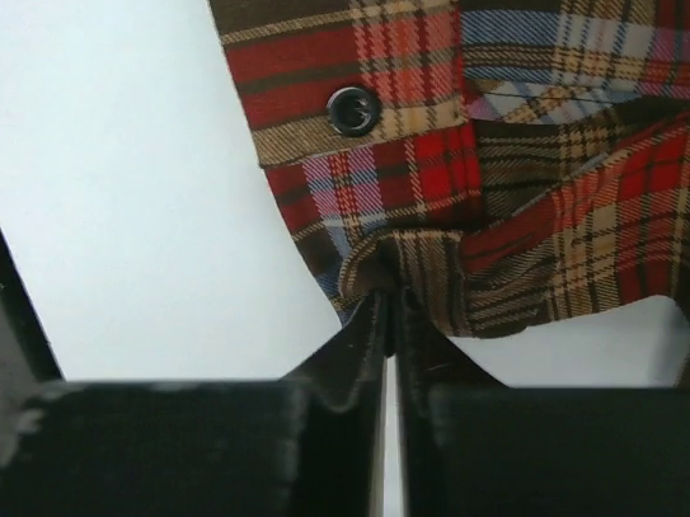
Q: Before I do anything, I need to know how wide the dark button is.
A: 0.5in
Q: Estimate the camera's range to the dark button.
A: 4.5in
